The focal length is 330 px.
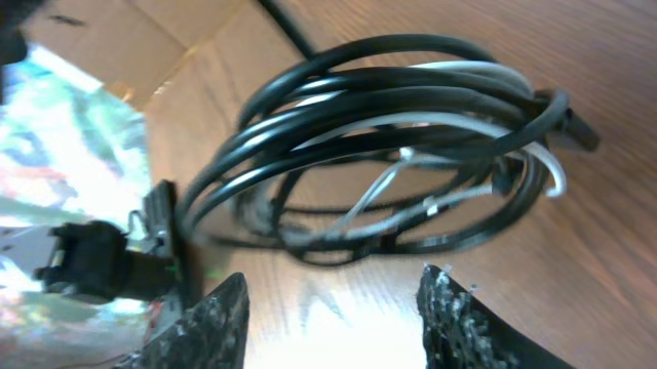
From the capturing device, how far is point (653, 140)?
0.258 meters

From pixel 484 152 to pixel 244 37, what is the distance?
2.254 feet

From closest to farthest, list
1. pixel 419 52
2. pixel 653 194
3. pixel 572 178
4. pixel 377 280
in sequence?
pixel 653 194
pixel 572 178
pixel 377 280
pixel 419 52

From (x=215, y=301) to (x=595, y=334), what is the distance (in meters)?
0.277

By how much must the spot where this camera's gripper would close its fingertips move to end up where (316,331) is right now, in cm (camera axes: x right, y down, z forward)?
(-0.9, 12.0, 25.1)

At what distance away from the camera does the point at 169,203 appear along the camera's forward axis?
1.870 feet

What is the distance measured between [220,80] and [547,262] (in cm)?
64.3

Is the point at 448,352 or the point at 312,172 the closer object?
the point at 448,352

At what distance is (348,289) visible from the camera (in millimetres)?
346

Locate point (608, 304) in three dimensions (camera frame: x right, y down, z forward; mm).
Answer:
(200, 87, 234)

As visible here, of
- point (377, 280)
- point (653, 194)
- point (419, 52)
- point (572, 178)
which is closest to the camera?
point (653, 194)

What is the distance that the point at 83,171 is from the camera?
0.934 metres

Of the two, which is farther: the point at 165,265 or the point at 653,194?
the point at 165,265

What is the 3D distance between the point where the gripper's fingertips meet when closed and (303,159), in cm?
5.2

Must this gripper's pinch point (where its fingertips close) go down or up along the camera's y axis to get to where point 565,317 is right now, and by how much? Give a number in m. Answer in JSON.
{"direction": "down", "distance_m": 0.064}

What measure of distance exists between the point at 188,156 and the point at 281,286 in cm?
36.3

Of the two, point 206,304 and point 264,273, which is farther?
point 264,273

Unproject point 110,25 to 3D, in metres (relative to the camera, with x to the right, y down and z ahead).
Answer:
(-0.475, -0.350, 0.728)

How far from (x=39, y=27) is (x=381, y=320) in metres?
0.872

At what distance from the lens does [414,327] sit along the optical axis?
0.974 feet

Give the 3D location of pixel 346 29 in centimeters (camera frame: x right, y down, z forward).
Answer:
(3.4, -24.5, 52.7)

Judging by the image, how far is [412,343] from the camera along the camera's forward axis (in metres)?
0.292

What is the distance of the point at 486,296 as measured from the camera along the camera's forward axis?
0.276 meters

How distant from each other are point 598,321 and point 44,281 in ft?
1.616

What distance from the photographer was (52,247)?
1.166 ft

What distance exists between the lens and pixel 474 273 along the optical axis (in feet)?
0.943

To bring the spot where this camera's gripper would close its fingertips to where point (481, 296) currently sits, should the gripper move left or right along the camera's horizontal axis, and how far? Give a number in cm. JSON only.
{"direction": "right", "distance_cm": 13.1}
